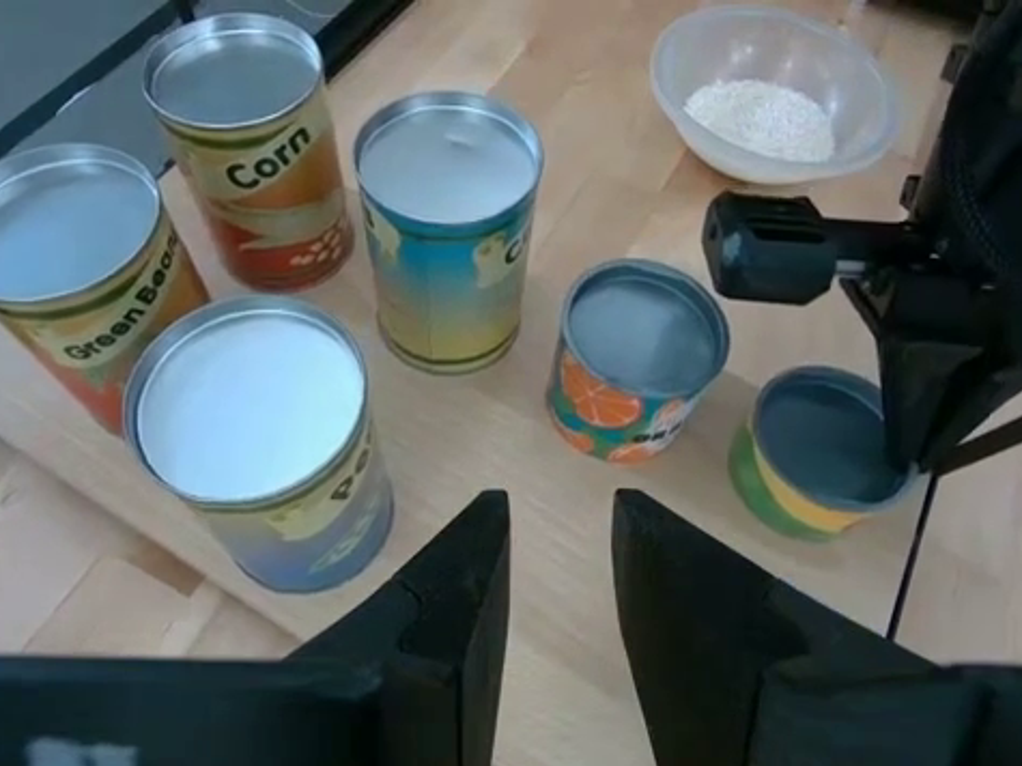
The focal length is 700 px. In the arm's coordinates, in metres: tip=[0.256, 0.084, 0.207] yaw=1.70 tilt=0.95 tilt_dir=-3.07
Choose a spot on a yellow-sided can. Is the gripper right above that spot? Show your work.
Yellow-sided can: pixel (807, 450)
Going straight down, the gripper lands at: (476, 736)
Error right in the picture ≈ 0.128 m
Error up in the picture ≈ 0.095 m
Picture right, in the arm's axes = (cos(yaw), sin(yaw)) = (cos(1.70), sin(1.70)) = (-0.129, 0.992)
Picture up, in the arm's axes = (-sin(yaw), cos(yaw)) = (-0.992, -0.129)
Move = error right · picture right + error up · picture up = 0.128 · (-0.129, 0.992) + 0.095 · (-0.992, -0.129) = (-0.111, 0.115) m
New position = tip + move = (0.256, 0.084) + (-0.111, 0.115) = (0.145, 0.199) m
Length of the move = √((-0.111)² + 0.115²) = 0.160 m
Lined up (within 0.02 m)? 0.160 ≥ 0.02, so no
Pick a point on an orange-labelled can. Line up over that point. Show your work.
Orange-labelled can: pixel (635, 366)
Going straight down, the gripper lands at: (476, 736)
Error right in the picture ≈ 0.053 m
Error up in the picture ≈ 0.115 m
Picture right, in the arm's axes = (cos(yaw), sin(yaw)) = (cos(1.70), sin(1.70)) = (-0.129, 0.992)
Picture up, in the arm's axes = (-sin(yaw), cos(yaw)) = (-0.992, -0.129)
Move = error right · picture right + error up · picture up = 0.053 · (-0.129, 0.992) + 0.115 · (-0.992, -0.129) = (-0.121, 0.038) m
New position = tip + move = (0.256, 0.084) + (-0.121, 0.038) = (0.135, 0.122) m
Length of the move = √((-0.121)² + 0.038²) = 0.127 m
Lined up before the move (within 0.02 m)? 0.127 ≥ 0.02, so no
